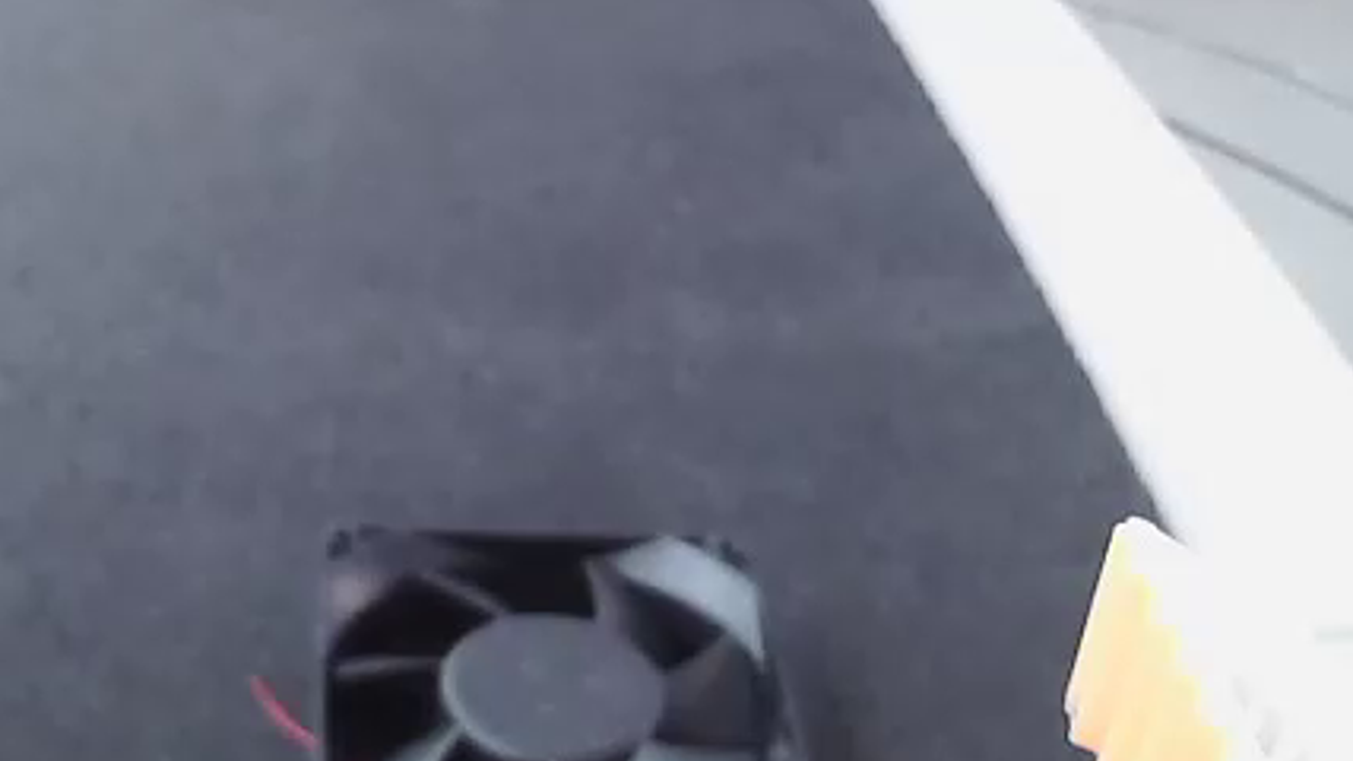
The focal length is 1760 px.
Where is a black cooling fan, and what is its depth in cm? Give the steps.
Position in the image: (562, 753)
Opposite edges: (321, 738), (800, 738)
Apparent size = 800 - 321 = 479 px
Actual size ≈ 9.2 cm
Distance from the camera = focal length · actual size / apparent size = 1760 · 9.2 / 479 = 33.8 cm
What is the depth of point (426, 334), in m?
0.50
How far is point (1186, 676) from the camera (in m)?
0.10
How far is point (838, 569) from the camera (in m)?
0.42
